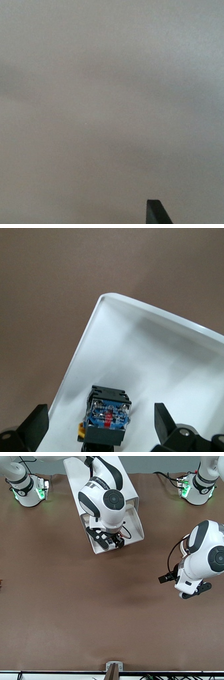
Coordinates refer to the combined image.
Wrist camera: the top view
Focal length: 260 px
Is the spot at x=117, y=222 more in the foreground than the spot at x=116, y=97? no
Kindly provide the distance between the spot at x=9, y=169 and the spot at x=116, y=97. around 18.0 cm
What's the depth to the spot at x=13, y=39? around 29.3 cm
